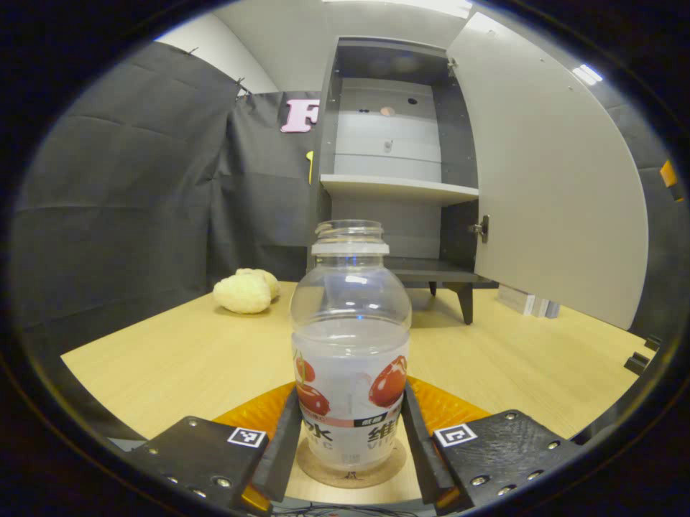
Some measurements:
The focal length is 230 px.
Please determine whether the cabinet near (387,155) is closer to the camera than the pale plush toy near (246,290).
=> No.
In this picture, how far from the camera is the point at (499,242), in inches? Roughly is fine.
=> Approximately 14 in.
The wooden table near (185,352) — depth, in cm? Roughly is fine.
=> It's roughly 29 cm from the lens.
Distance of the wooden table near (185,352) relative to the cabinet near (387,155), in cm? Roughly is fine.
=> It's about 83 cm.
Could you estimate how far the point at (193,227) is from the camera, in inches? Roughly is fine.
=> I'd say 37 in.
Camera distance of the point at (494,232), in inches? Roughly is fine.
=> I'd say 15 in.
